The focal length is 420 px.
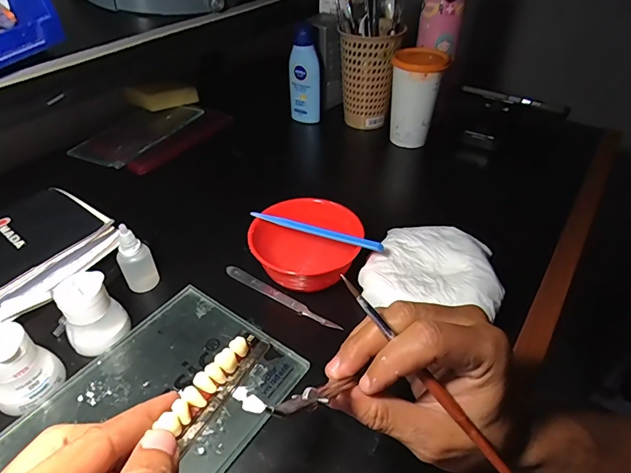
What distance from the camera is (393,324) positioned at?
23.3 cm

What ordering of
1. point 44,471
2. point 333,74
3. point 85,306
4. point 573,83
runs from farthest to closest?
point 573,83 → point 333,74 → point 85,306 → point 44,471

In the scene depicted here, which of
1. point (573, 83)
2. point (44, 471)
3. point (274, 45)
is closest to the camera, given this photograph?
point (44, 471)

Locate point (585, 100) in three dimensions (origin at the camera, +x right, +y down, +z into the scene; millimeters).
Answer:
(526, -265, 818)

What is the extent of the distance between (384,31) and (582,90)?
16.69 inches

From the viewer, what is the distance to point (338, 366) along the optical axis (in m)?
0.234

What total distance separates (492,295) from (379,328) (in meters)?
0.179

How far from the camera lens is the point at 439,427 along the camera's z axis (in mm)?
228

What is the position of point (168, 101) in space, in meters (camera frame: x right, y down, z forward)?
(-0.256, -0.235, 0.718)

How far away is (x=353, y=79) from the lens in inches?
24.70

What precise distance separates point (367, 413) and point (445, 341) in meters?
0.060

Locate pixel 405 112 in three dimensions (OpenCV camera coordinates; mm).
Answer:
(129, -178, 600)

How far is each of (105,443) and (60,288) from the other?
22.3cm

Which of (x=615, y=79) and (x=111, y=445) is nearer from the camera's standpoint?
(x=111, y=445)

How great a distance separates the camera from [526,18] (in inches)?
25.55

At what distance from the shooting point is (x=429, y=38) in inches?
24.63

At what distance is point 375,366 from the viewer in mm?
222

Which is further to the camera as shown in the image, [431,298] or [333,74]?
[333,74]

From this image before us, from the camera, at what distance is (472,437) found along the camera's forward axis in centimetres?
22.5

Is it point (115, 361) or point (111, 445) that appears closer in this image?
point (111, 445)

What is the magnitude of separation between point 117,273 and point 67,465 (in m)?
0.290

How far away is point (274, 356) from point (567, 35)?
2.105 feet

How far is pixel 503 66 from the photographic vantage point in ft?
2.893
